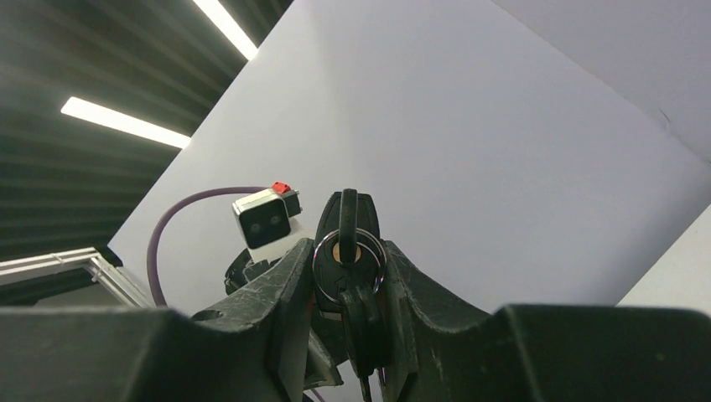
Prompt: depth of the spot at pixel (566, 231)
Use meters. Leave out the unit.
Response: 0.758

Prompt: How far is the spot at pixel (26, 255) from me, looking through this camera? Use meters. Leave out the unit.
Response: 2.518

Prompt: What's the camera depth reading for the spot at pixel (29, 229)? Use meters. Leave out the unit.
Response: 2.409

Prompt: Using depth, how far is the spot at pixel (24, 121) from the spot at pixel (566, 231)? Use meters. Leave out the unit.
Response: 2.506

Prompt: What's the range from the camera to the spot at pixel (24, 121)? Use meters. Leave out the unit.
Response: 1.897

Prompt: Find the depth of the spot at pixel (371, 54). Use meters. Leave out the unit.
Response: 0.796

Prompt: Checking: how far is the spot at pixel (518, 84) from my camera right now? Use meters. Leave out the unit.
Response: 0.766

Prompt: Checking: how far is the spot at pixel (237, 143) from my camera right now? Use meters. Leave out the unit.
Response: 0.826

